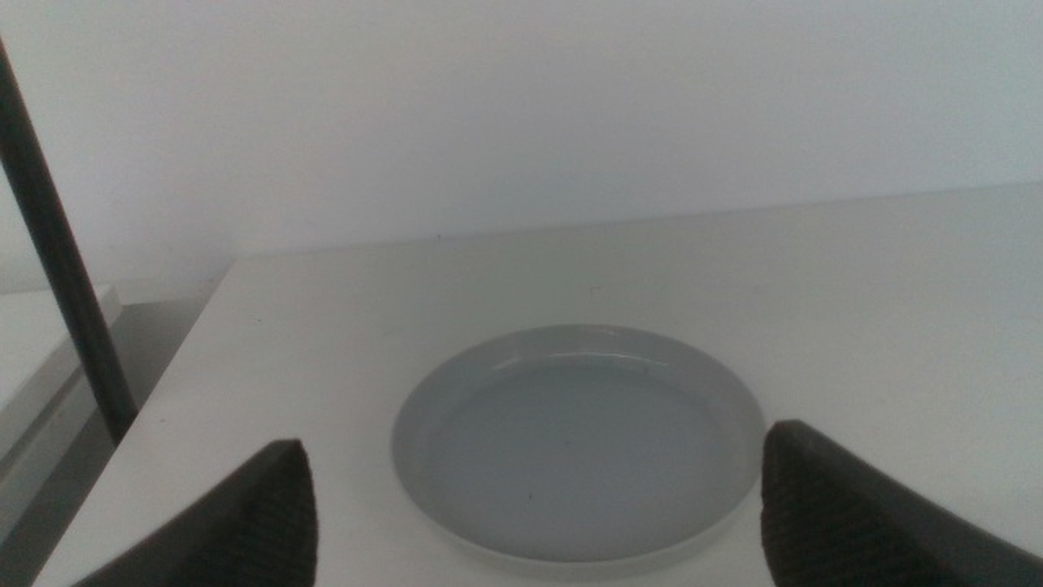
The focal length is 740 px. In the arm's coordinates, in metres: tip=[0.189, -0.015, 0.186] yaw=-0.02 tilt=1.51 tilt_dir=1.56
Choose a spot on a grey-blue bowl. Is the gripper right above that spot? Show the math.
Grey-blue bowl: pixel (580, 439)
Where the gripper would land: below the picture
Offset right in the picture ≈ 0.020 m
Offset up in the picture ≈ 0.222 m
Picture right, in the arm's axes = (cos(yaw), sin(yaw)) = (cos(-0.02), sin(-0.02)) = (1.000, -0.020)
Picture up, in the arm's axes = (-sin(yaw), cos(yaw)) = (0.020, 1.000)
Move = offset right × picture right + offset up × picture up = 0.020 × (1.000, -0.020) + 0.222 × (0.020, 1.000) = (0.024, 0.222) m
New position = tip + move = (0.189, -0.015) + (0.024, 0.222) = (0.213, 0.207) m
Distance to move = √(0.024² + 0.222²) = 0.223 m
Lined up (within 0.02 m)? 0.223 ≥ 0.02, so no
